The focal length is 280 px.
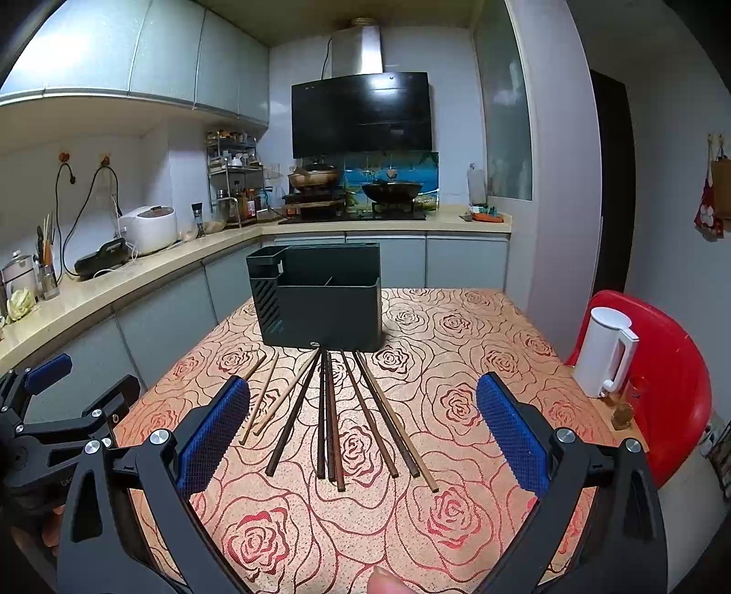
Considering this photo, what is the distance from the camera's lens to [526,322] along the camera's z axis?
19.79 inches

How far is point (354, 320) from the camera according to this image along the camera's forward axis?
43.0 centimetres

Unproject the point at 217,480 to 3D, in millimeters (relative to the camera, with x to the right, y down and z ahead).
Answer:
(-151, 187, 217)

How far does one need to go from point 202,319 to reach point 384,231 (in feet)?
2.78

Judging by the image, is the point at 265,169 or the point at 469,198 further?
the point at 265,169

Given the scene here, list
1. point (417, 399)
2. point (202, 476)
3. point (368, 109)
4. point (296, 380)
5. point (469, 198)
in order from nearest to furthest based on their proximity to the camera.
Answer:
point (202, 476) → point (417, 399) → point (296, 380) → point (368, 109) → point (469, 198)

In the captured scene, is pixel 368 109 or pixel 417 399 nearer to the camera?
pixel 417 399

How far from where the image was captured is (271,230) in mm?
1308

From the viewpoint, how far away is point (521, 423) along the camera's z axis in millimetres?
75

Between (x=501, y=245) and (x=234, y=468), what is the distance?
4.105ft

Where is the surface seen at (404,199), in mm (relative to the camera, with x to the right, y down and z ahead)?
(215, -517, 1382)

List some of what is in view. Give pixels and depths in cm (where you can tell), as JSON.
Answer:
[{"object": "red stool", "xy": [672, 374]}, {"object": "white kettle", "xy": [602, 357]}, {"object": "holder", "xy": [319, 297], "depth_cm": 42.3}, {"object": "dark chopsticks", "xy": [333, 416], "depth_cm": 31.1}, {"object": "light chopsticks", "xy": [260, 397], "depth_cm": 34.2}]

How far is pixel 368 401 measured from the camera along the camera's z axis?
1.115 feet

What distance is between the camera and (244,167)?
1465 mm

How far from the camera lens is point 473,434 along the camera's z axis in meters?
0.27

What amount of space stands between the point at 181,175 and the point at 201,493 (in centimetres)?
148.2

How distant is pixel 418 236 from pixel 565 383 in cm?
96.7

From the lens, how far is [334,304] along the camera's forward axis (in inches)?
16.68
